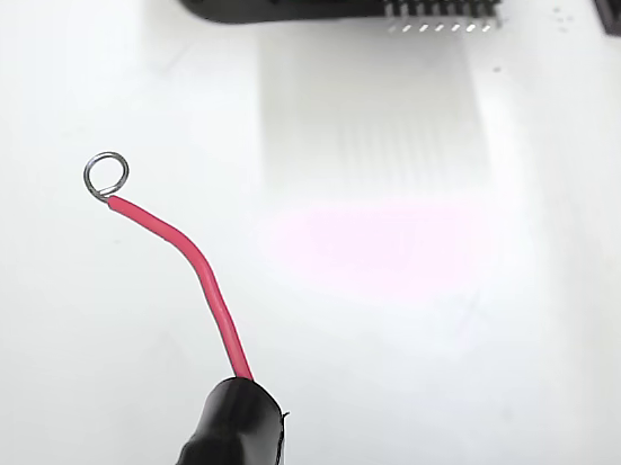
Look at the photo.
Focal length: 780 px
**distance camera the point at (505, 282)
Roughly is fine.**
The point at (505, 282) sits about 283 millimeters away.

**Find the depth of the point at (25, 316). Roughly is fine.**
280 millimeters.

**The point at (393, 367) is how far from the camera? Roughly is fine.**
It's about 270 millimeters away.

